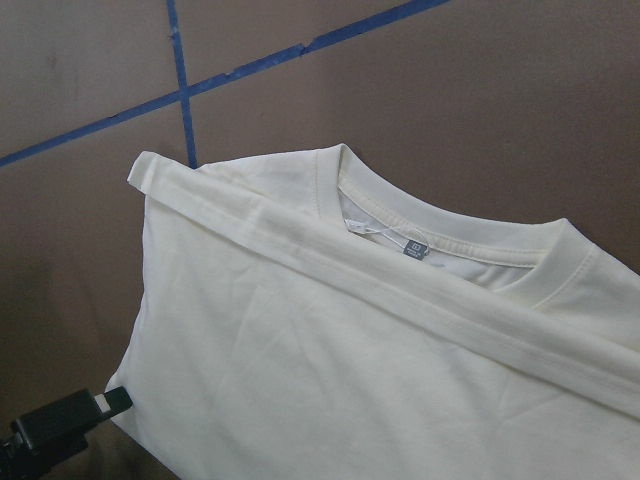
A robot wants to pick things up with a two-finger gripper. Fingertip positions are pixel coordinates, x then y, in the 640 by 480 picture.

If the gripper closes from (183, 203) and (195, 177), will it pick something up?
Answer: No

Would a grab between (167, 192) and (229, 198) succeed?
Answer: No

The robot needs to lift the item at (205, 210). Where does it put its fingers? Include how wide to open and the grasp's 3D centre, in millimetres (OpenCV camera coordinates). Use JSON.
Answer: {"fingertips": [[187, 229], [208, 161]], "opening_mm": 65, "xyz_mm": [-110, -38, 413]}

